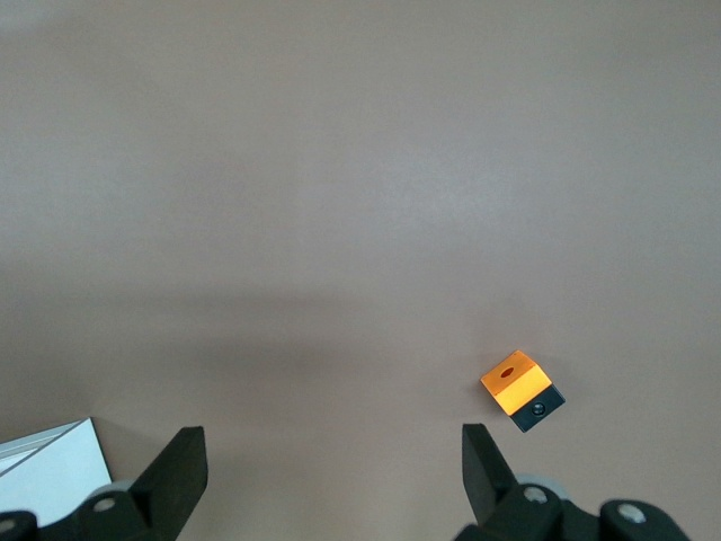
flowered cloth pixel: no flowered cloth in view
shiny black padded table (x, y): shiny black padded table not found
orange square block (x, y): <521, 388>
